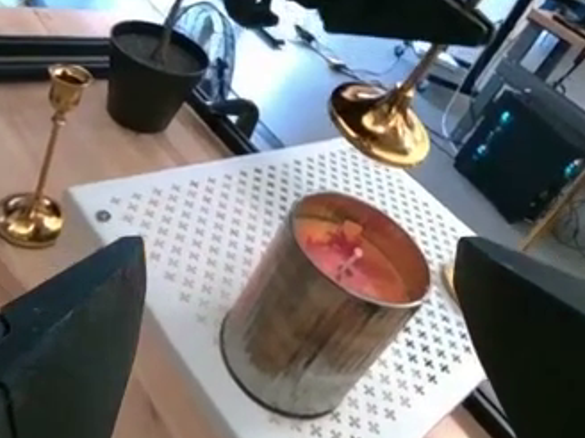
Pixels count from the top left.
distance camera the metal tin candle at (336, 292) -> 0.246 m
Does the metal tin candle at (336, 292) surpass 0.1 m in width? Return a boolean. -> False
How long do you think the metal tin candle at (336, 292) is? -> 0.114 m
